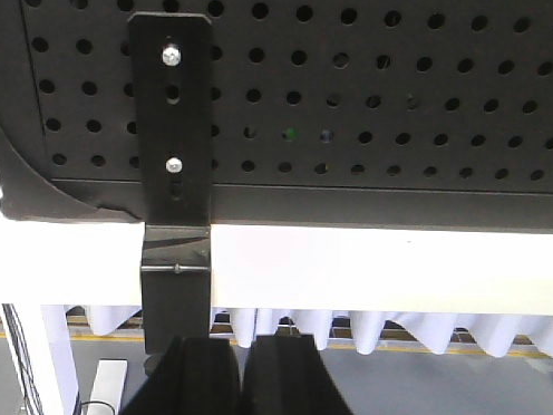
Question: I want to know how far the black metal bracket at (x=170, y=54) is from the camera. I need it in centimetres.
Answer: 21.2cm.

